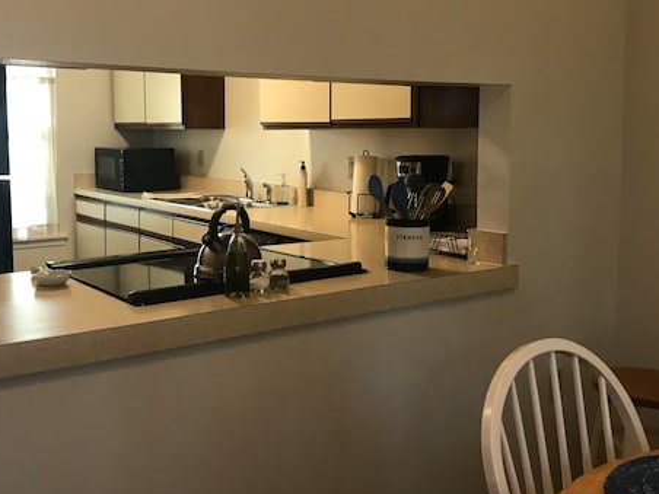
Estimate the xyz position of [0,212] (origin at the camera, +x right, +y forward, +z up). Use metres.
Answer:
(-1.64, 3.81, 0.17)

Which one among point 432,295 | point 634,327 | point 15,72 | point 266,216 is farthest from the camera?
point 15,72

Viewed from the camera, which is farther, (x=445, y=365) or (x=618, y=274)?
(x=618, y=274)

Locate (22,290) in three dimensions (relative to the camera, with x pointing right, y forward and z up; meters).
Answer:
(-0.85, 2.13, -0.12)

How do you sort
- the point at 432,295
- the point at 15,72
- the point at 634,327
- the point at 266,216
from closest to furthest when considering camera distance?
the point at 432,295, the point at 634,327, the point at 266,216, the point at 15,72

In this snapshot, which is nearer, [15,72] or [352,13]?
[352,13]

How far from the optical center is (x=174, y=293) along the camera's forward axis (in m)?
1.97

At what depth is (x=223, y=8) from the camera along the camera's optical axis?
1817 mm

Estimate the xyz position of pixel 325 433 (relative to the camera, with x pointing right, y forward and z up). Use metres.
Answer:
(-0.01, 2.19, -0.51)

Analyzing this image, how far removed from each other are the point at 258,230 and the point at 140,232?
141cm

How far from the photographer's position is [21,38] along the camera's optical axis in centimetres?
153

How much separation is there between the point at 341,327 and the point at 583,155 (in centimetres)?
120

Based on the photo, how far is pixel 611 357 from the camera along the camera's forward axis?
309 cm

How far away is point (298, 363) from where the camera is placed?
6.90 ft

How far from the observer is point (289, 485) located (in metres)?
2.13

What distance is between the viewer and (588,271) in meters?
2.93

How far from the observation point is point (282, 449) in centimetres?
209

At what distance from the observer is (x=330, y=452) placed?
2.21 meters

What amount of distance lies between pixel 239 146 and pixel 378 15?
301cm

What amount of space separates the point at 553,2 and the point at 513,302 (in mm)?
1009

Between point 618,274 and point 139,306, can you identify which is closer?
point 139,306

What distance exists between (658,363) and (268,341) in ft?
5.49

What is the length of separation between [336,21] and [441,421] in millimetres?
1273
